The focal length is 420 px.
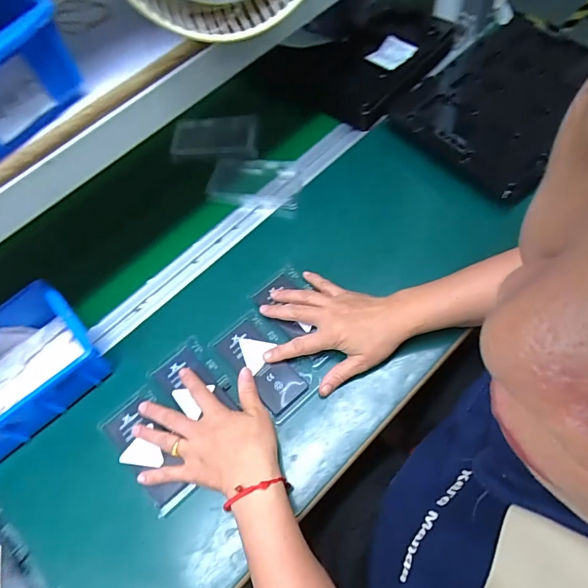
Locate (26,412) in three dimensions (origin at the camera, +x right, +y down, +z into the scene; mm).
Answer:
(-280, 124, 430)

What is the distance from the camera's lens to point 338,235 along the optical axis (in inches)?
22.25

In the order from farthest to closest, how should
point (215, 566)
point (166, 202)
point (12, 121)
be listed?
point (166, 202) → point (215, 566) → point (12, 121)

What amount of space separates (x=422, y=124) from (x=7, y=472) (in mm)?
660

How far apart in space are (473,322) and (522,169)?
0.719 feet

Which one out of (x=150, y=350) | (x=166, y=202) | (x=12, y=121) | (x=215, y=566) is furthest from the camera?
(x=166, y=202)

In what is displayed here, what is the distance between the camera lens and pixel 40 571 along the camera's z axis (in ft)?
1.308

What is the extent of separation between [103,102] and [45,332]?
28.6 cm

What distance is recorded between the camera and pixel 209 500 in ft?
1.370

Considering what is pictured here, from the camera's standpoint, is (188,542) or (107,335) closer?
(188,542)

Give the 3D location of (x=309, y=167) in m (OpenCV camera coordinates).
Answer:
(0.023, -0.181, 0.617)

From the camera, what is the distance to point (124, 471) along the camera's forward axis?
0.433 m

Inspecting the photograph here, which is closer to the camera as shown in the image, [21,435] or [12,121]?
[12,121]

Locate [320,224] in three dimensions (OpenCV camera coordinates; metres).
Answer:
(0.035, -0.093, 0.574)

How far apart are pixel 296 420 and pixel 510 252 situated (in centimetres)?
29.6

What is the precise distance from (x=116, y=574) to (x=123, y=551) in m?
0.021

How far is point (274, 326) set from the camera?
19.58 inches

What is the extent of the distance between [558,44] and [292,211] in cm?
43.2

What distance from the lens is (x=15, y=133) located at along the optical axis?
34.0 centimetres

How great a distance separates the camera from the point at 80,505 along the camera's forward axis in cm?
42.3

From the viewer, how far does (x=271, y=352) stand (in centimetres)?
47.1

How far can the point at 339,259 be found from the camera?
55.5 cm

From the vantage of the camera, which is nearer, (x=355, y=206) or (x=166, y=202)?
(x=355, y=206)
